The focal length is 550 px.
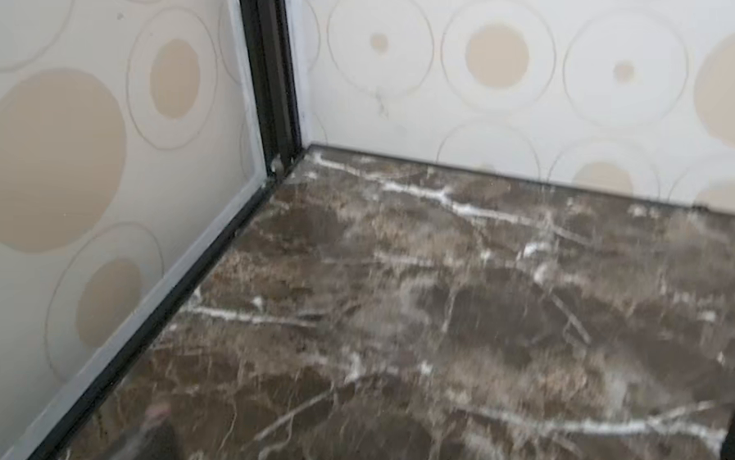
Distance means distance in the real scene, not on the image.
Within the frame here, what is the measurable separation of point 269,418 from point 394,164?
248 millimetres

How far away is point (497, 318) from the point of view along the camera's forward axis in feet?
1.234

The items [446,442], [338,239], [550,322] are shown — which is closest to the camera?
[446,442]

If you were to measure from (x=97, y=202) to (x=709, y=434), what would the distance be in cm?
40.2

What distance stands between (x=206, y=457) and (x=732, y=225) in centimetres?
41.1

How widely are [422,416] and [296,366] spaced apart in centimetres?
8.4

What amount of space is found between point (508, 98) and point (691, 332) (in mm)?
239

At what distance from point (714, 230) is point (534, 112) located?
0.582 feet

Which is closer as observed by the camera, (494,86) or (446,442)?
(446,442)

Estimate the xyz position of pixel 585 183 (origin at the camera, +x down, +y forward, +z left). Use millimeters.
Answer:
(-42, 506, -211)

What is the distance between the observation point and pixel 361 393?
0.345 metres

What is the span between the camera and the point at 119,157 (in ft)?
1.352

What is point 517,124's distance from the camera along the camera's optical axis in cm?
49.9

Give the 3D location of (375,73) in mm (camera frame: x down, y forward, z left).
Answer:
(-142, 520, -10)

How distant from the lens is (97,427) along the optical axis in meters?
0.346

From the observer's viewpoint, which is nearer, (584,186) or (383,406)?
(383,406)

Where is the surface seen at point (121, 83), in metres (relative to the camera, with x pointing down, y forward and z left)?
(-0.097, 0.397, 0.165)

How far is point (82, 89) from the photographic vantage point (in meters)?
0.370

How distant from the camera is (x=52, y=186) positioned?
368mm

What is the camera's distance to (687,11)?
0.391 meters

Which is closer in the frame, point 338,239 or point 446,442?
point 446,442

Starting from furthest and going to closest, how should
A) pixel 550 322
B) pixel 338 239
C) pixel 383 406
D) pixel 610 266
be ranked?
pixel 338 239 > pixel 610 266 > pixel 550 322 > pixel 383 406

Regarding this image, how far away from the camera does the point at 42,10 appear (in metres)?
0.331
